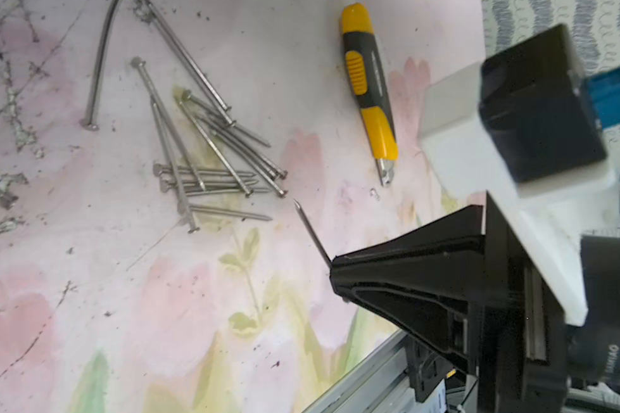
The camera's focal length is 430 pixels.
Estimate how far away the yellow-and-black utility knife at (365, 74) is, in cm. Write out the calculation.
True size ~ 15.4 cm
Edge pixels: (350, 6), (390, 182)
Apparent size = sqrt((390 - 350)**2 + (182 - 6)**2) = 180 px
Depth = focal length * true size / apparent size = 430 * 15.4 / 180 = 36.8 cm
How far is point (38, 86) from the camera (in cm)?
19.6
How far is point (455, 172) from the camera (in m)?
0.14
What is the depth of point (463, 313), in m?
0.18
